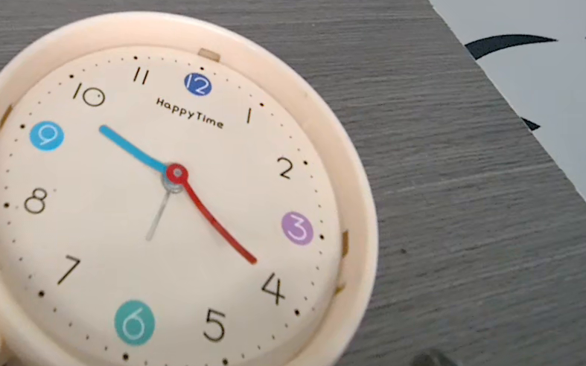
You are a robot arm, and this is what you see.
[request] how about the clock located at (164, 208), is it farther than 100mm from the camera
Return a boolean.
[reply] True
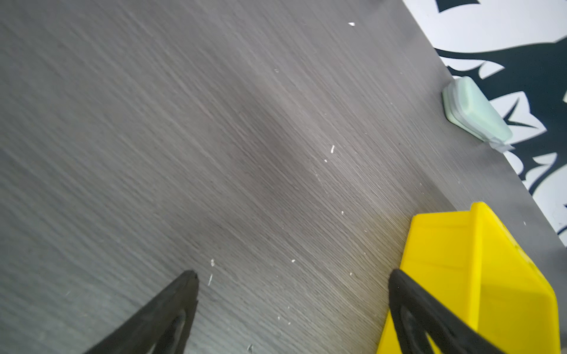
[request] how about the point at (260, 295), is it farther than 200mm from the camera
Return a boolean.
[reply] False
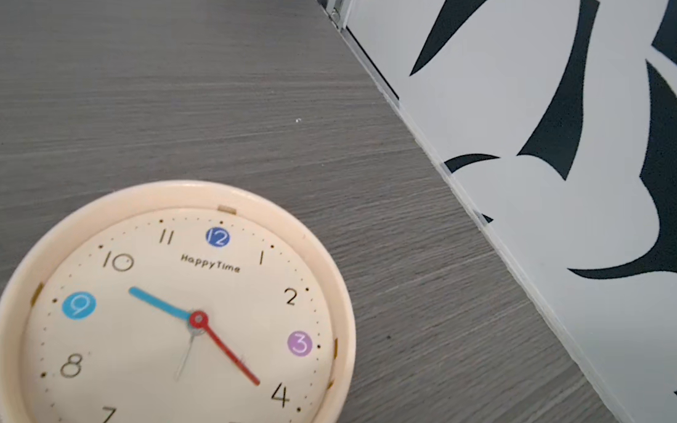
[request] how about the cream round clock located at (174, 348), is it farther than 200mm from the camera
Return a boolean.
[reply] False
